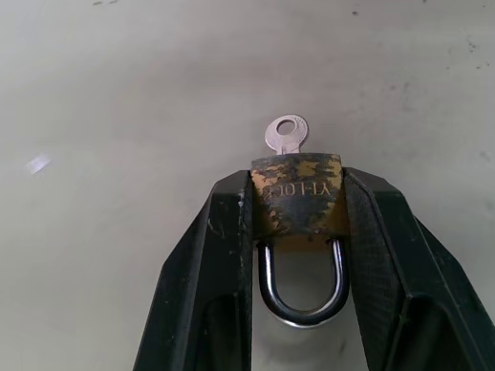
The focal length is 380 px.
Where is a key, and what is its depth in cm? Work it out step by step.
Pixel: (285, 131)
Opposite edges: (265, 134), (307, 134)
Size in the image = 307 - 265 = 42 px
Physical size: about 1.2 cm
Distance from the camera = focal length * physical size / size in the image = 380 * 1.2 / 42 = 10.9 cm
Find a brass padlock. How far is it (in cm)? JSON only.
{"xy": [298, 193], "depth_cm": 8.7}
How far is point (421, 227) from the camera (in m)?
0.07
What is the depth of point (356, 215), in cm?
8.1
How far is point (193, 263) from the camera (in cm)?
6.6
